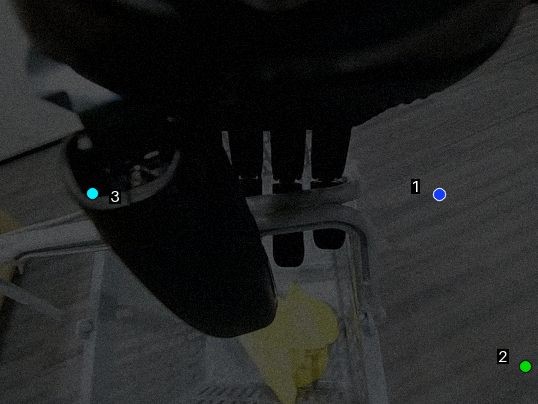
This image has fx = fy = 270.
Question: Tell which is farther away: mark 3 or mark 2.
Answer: Mark 2

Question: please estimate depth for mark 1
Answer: ~33.3 inches

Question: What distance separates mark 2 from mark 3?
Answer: ~29.3 inches

